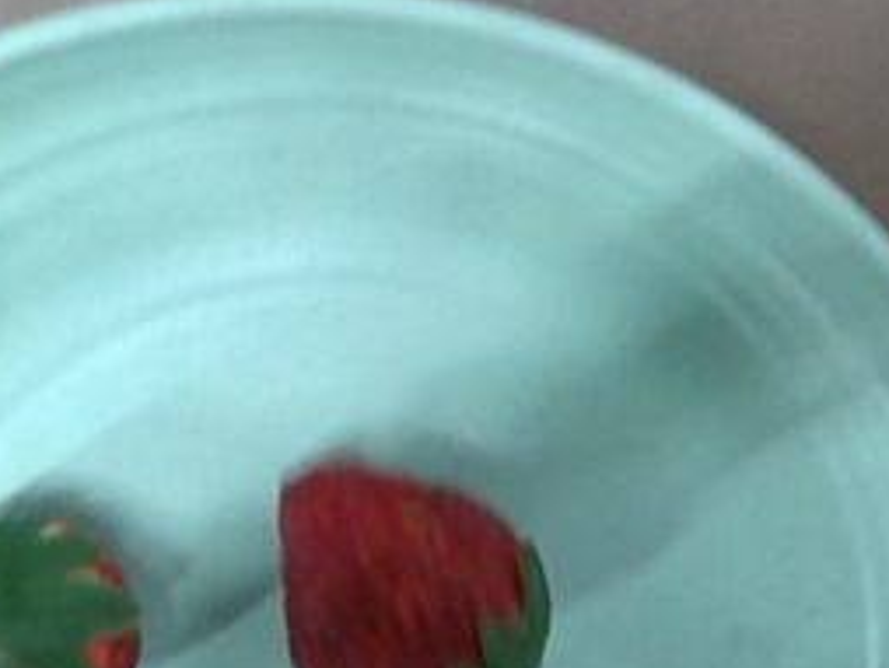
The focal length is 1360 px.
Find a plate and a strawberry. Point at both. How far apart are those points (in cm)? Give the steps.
Plate: at (155, 253), depth ≈ 17.7 cm
Strawberry: at (411, 589), depth ≈ 17.7 cm
Difference across the image ≈ 5.5 cm
Depth difference = 17.7 − 17.7 = 0.0 cm
Straight-line distance = √(difference across the image² + depth difference²) = √(5.5² + 0.0²) = 5.5 cm
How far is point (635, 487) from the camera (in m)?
0.191
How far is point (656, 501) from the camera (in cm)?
19.2
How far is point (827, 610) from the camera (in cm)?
19.5
